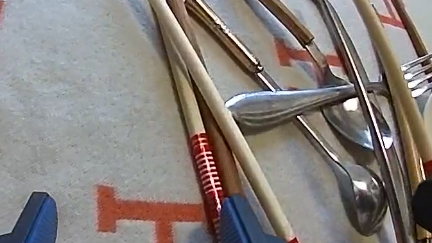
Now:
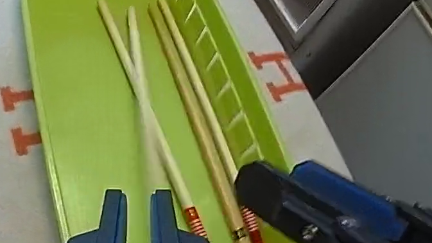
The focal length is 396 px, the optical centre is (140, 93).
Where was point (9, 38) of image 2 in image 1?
out of view
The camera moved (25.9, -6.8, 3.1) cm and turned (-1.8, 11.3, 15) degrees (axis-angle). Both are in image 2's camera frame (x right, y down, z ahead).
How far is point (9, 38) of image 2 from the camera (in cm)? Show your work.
Same point in image 1: out of view, so can't triangulate
Estimated depth: about 24.1 cm
